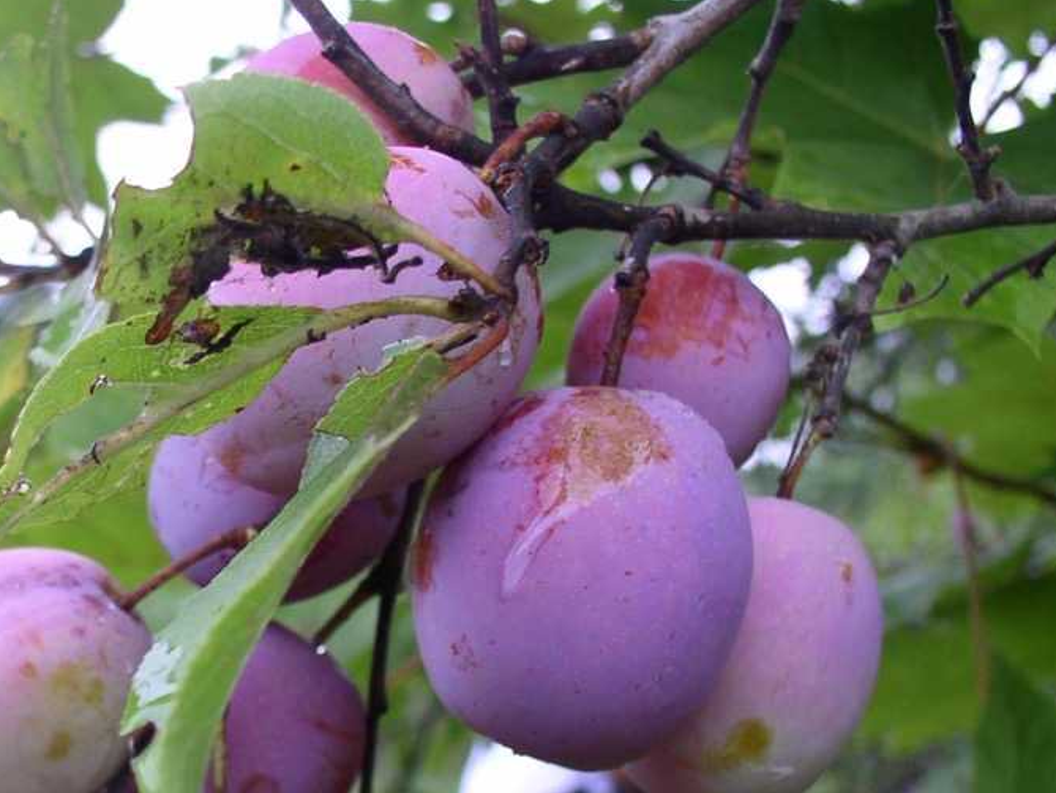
Q: What is the depth value of the plum with water droplets at (584, 574)?
A: About 25.6 centimeters.
Q: Ignore everything else; how wide is the plum with water droplets at (584, 574)?
A: About 3.4 centimeters.
Q: What's the distance from my viewpoint to the green leaf at (254, 596)?
A: About 22.2 centimeters.
